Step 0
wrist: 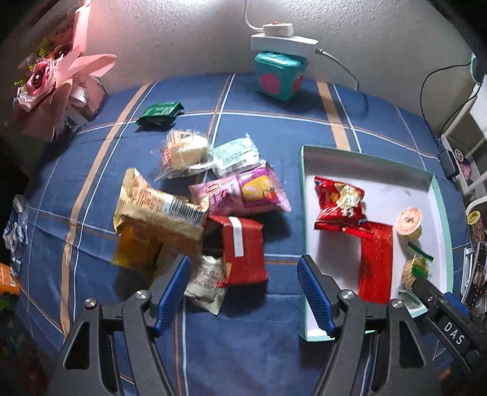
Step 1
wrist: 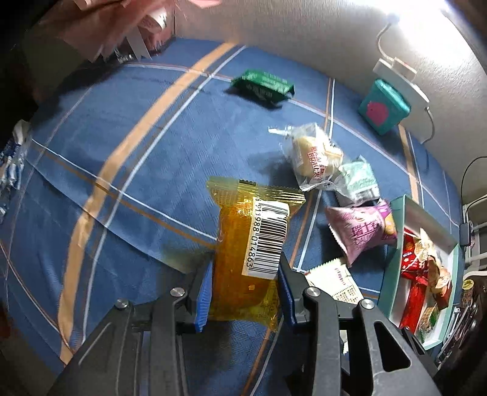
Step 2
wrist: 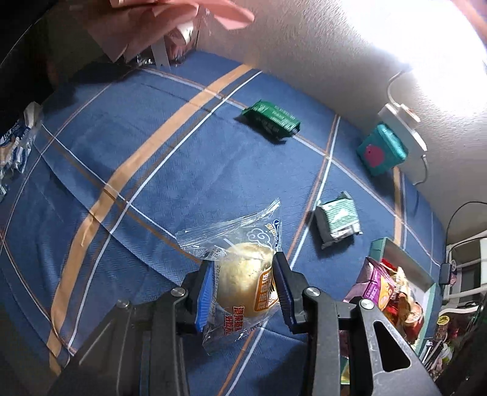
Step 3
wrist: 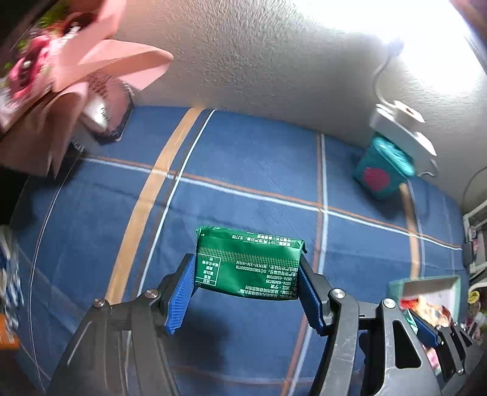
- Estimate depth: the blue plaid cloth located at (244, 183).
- 24.5cm.
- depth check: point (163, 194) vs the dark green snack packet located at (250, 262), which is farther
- Point (163, 194).
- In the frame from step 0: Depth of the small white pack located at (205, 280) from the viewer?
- 18.4cm.
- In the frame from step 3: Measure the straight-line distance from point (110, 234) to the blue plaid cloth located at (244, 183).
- 19.3cm.
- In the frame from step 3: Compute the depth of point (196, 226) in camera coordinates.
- 21.7cm.
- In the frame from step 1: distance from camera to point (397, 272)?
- 16.0cm.
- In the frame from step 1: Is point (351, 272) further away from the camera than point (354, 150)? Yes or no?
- No.
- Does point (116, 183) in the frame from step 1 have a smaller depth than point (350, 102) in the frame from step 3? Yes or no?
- Yes.
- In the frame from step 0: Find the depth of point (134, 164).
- 26.3cm.
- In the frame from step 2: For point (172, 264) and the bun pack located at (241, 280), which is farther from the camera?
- Point (172, 264).
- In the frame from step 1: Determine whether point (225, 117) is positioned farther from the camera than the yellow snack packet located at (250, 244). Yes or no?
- Yes.
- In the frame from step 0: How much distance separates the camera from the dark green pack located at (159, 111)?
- 27.3cm.
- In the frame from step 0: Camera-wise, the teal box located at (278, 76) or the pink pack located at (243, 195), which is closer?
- The pink pack.
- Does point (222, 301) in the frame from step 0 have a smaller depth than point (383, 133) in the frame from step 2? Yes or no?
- Yes.
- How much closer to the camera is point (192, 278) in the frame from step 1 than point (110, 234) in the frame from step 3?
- 10.9cm.
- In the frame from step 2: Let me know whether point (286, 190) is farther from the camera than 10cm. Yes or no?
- Yes.
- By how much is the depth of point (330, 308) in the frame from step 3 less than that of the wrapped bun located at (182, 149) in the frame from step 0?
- 13.0cm.
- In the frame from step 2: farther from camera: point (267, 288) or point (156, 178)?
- Point (156, 178).
